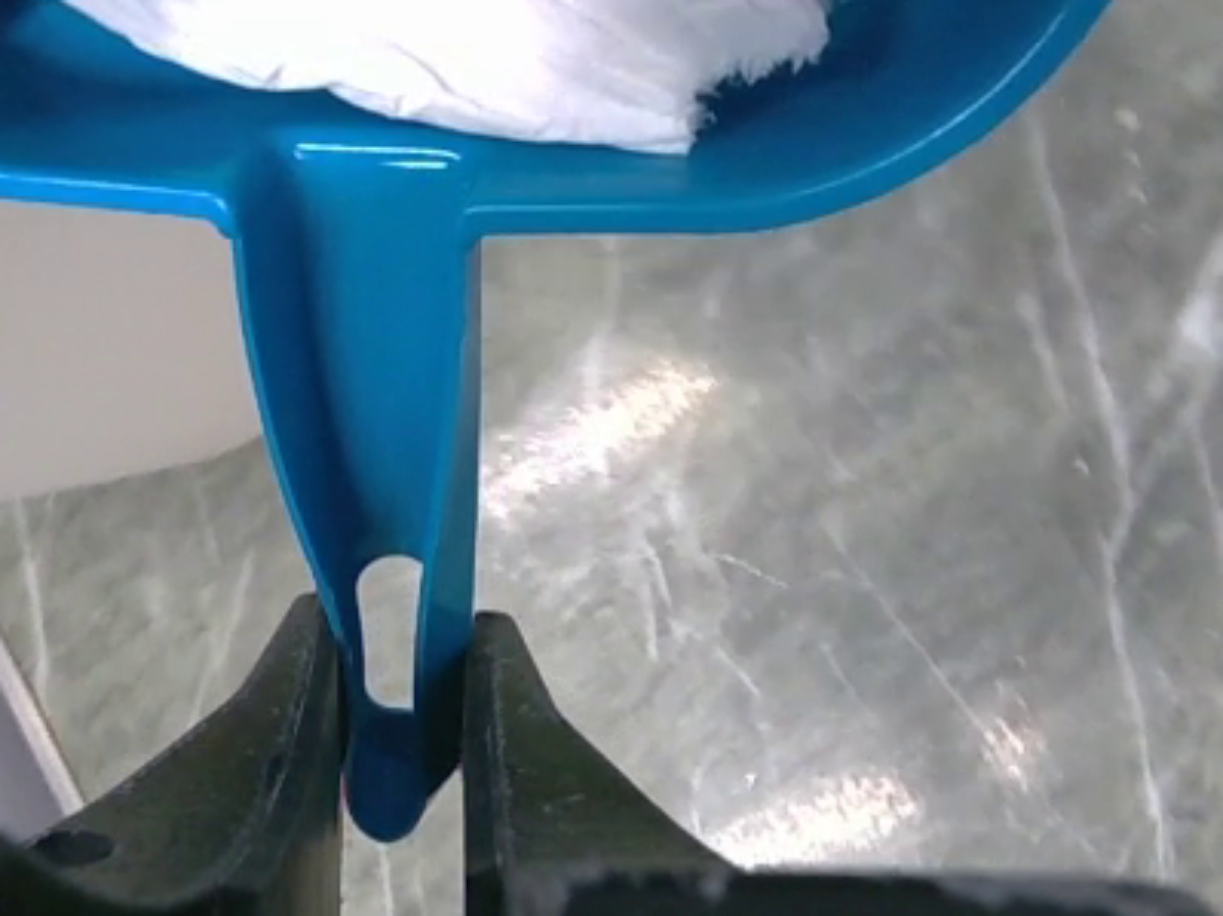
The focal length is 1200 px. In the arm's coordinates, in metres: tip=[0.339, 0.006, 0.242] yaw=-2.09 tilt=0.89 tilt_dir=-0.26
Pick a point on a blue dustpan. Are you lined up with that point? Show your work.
Blue dustpan: pixel (357, 215)
Going straight down, the gripper lands at: (686, 526)
Gap right in the image ~ 0.008 m (measured parallel to the ground, though from here the point appears left of the landing spot)
Gap up in the image ~ 0.044 m
Image right, in the arm's axes = (cos(yaw), sin(yaw)) = (cos(-2.09), sin(-2.09)) = (-0.496, -0.868)
Image up, in the arm's axes = (-sin(yaw), cos(yaw)) = (0.868, -0.496)
Move = gap right * image right + gap up * image up = 0.008 * (-0.496, -0.868) + 0.044 * (0.868, -0.496) = (0.034, -0.029) m
New position = tip + move = (0.339, 0.006) + (0.034, -0.029) = (0.373, -0.023) m
Length of the move = sqrt(0.034**2 + (-0.029)**2) = 0.045 m
Lined up (within 0.02 m)? 0.045 >= 0.02, so no
